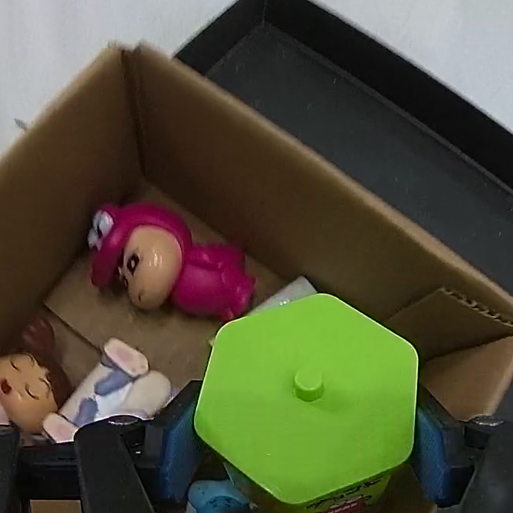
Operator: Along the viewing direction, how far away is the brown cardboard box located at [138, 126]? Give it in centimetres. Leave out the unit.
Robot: 20.6
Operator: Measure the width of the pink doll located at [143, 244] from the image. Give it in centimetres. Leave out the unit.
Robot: 3.2
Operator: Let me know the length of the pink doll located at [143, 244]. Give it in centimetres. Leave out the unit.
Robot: 5.9
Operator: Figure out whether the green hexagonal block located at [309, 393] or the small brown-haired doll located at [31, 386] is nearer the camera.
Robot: green hexagonal block
